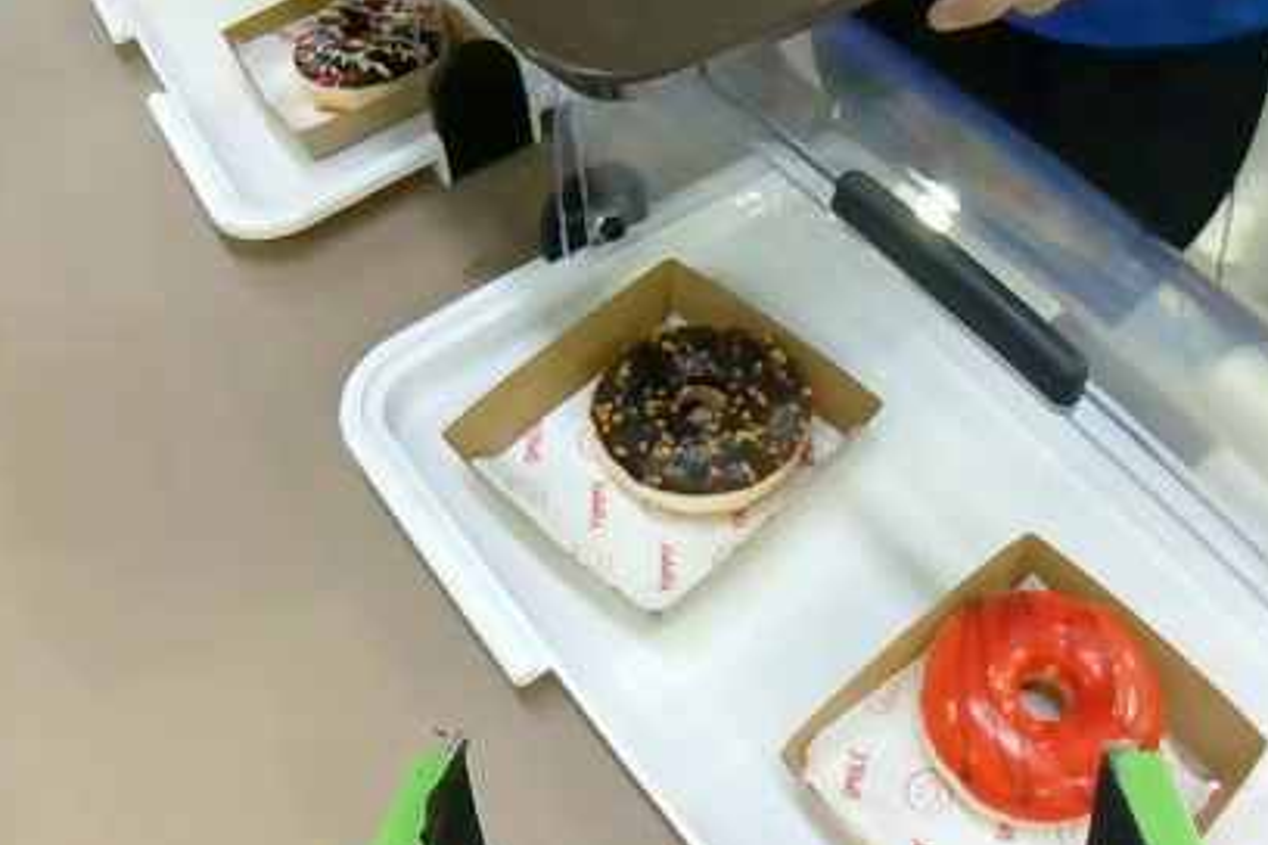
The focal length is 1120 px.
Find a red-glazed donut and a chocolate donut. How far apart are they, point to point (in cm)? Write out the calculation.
Red-glazed donut: at (1027, 765), depth ≈ 38.6 cm
Chocolate donut: at (703, 411), depth ≈ 47.7 cm
Offset in the image plane ≈ 17.8 cm
Depth offset = 47.7 − 38.6 = 9.1 cm
Total distance = √(offset in the image plane² + depth offset²) = √(17.8² + 9.1²) = 20.0 cm
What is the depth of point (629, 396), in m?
0.482
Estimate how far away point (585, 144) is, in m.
0.512
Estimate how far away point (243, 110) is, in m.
0.617
